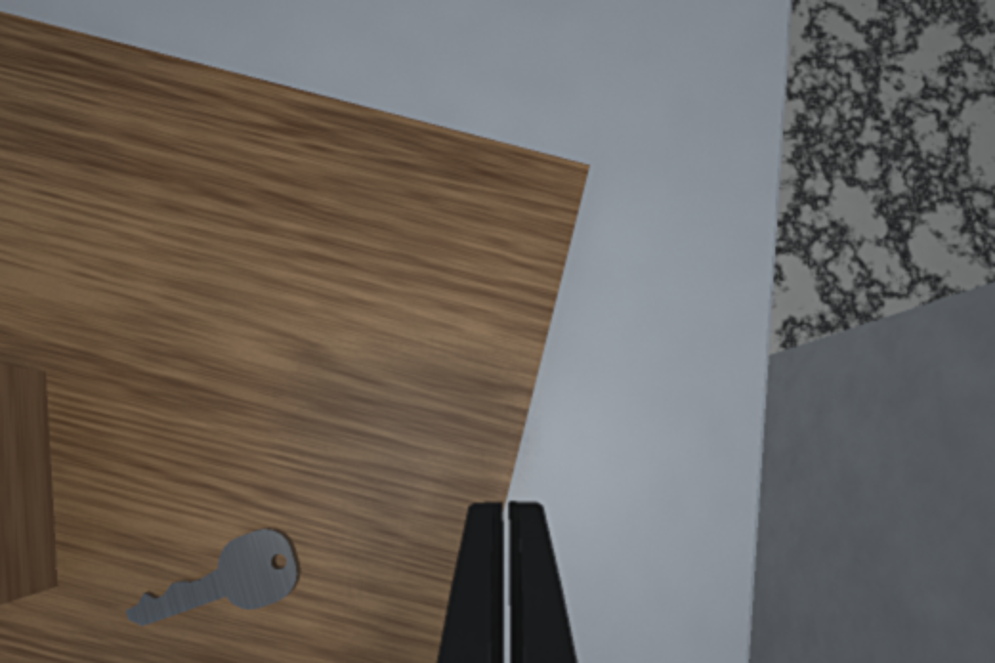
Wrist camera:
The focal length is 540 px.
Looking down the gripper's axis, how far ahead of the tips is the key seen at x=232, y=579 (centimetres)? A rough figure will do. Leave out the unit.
2
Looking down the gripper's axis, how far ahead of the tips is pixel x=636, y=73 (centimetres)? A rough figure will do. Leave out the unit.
13
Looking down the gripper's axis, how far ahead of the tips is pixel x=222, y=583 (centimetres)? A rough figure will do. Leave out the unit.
2
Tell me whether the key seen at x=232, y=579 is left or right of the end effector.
left
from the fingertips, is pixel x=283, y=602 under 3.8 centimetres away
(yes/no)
no
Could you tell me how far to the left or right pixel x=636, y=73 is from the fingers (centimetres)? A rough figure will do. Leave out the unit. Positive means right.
4
